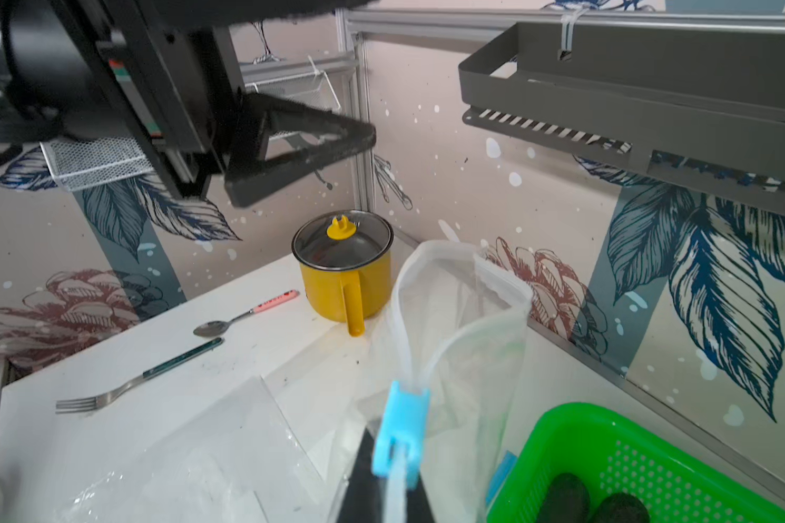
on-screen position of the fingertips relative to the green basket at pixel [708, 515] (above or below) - Above.
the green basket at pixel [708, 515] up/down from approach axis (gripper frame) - Down 10.6 inches.
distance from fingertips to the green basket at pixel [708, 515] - 16.5 inches.
